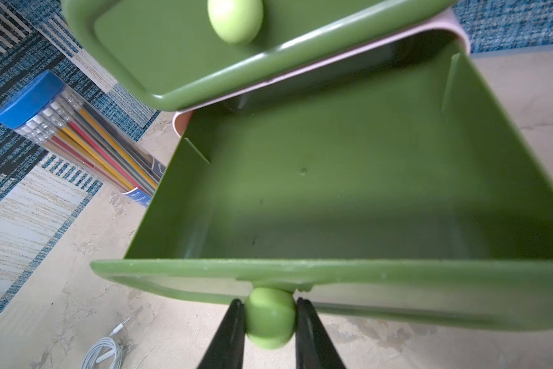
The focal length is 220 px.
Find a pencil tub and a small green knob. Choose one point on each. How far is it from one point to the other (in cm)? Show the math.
Pencil tub: pixel (47, 112), depth ≈ 21.6 cm
Small green knob: pixel (235, 16), depth ≈ 9.3 cm
Offset across the image ≈ 20.9 cm
Depth offset = 21.6 - 9.3 = 12.3 cm
Straight-line distance = √(offset across the image² + depth offset²) = √(20.9² + 12.3²) = 24.3 cm
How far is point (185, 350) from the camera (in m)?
0.231
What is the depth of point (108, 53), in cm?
12.8
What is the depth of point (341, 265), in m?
0.067
